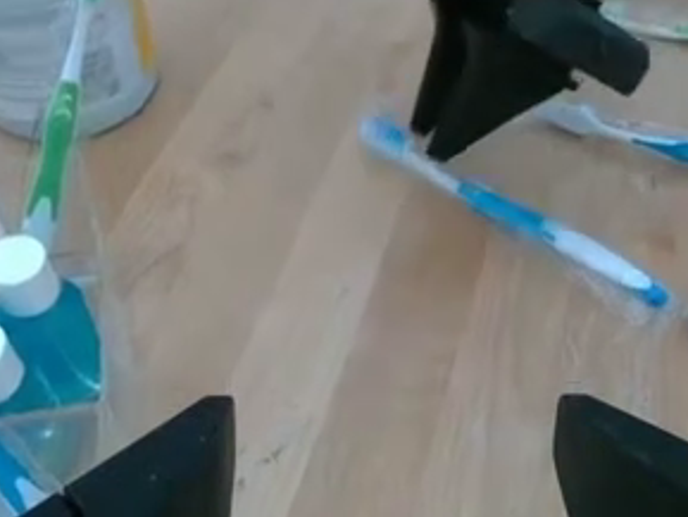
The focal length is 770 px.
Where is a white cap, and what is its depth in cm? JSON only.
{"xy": [15, 268], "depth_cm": 26.3}
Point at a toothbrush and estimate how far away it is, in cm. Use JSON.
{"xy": [386, 136], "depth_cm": 44.5}
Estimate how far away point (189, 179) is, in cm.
42.4
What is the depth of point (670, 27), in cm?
50.4
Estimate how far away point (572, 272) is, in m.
0.386
